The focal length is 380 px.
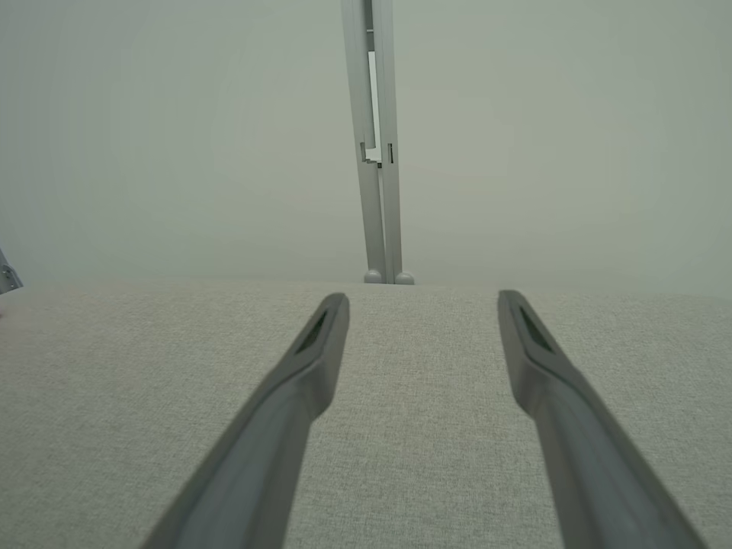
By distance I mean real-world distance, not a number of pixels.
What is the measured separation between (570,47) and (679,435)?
1.863 ft

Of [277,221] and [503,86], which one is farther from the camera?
[277,221]

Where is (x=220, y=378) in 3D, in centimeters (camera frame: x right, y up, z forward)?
(-12.5, -9.1, 34.3)

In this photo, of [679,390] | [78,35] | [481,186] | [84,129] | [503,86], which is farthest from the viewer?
[84,129]

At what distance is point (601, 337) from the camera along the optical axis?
1.136ft

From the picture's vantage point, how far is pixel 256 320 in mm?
425

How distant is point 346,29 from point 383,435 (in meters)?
0.63

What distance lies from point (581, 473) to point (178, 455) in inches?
11.37

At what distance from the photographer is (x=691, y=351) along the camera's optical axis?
0.32 metres

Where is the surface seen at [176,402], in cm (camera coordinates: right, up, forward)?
(-15.2, -10.4, 32.1)

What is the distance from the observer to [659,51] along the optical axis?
51.4 centimetres

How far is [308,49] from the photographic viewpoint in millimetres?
653

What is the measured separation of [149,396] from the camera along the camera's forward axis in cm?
33.2

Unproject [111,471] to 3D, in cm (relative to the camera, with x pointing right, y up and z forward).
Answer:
(-17.2, -13.4, 27.1)

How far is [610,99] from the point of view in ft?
1.83

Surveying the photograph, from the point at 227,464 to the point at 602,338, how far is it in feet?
1.24

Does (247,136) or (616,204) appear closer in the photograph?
(616,204)

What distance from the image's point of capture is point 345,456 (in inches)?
10.19

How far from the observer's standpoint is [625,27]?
0.52 m

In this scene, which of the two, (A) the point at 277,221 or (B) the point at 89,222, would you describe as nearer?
(A) the point at 277,221

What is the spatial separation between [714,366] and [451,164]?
491mm

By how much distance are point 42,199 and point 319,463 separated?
1.02 metres

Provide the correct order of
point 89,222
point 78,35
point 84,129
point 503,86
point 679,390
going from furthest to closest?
1. point 89,222
2. point 84,129
3. point 78,35
4. point 503,86
5. point 679,390
